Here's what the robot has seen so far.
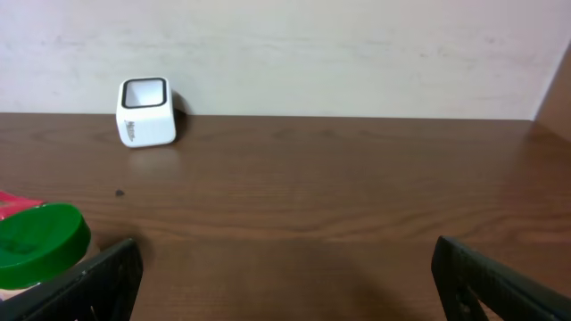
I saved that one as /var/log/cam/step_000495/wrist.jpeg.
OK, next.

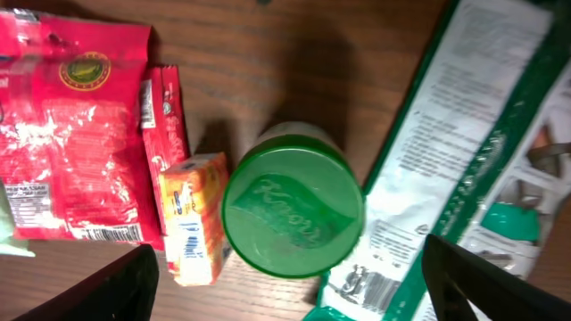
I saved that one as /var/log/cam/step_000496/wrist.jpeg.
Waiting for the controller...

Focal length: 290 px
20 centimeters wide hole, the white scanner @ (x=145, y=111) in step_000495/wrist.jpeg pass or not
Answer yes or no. yes
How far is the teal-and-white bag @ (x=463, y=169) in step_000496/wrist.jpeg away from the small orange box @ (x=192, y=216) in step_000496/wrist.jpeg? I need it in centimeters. From the teal-and-white bag @ (x=463, y=169) in step_000496/wrist.jpeg to the small orange box @ (x=192, y=216) in step_000496/wrist.jpeg it is 17.6 centimeters.
